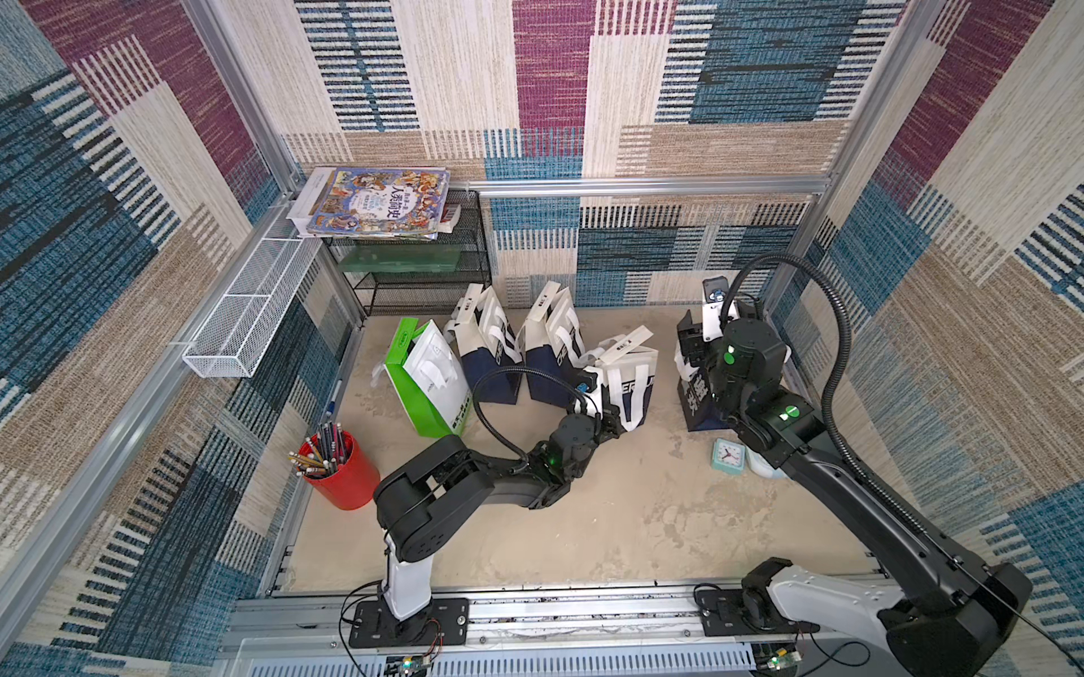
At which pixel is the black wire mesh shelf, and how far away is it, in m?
(385, 293), 1.216 m
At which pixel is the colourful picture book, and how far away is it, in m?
(377, 201), 0.817 m
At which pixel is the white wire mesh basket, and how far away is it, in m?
(235, 338), 0.720 m
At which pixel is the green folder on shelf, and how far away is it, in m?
(367, 258), 1.002 m
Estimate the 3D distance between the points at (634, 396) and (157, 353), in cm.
77.7
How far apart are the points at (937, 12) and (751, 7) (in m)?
0.305
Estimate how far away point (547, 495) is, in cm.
68.0
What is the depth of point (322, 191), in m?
0.841
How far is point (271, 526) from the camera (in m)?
0.877
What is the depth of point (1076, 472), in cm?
54.3
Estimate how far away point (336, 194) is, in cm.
82.6
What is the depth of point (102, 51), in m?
0.555
